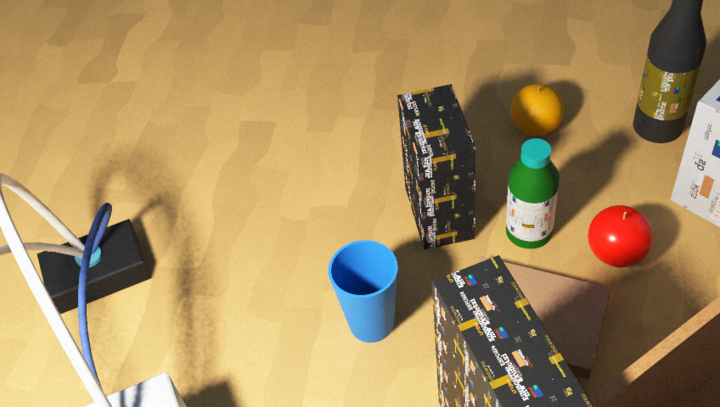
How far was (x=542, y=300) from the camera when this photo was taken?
0.937m

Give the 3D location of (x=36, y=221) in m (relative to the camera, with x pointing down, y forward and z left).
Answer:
(0.022, 1.099, 0.399)

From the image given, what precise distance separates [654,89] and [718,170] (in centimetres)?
13.3

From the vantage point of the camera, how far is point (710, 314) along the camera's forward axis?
0.740 meters

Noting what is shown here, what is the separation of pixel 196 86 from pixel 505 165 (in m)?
0.441

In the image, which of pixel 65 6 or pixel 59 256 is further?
pixel 65 6

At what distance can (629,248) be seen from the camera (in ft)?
3.063

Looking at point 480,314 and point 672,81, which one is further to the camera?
point 672,81

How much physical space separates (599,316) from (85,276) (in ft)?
1.671

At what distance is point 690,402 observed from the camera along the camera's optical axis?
2.852 feet

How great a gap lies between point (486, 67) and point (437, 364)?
1.649 ft

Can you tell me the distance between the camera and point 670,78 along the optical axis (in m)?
1.002

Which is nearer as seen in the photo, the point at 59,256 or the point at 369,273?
the point at 369,273

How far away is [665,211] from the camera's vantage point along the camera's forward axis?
40.12 inches

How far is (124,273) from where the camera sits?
3.284ft

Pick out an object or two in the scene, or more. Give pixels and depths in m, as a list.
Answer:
- box (438,165): 0.909 m

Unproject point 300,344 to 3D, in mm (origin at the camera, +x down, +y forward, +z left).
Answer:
(151, 955, 64)

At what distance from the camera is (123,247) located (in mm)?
1015
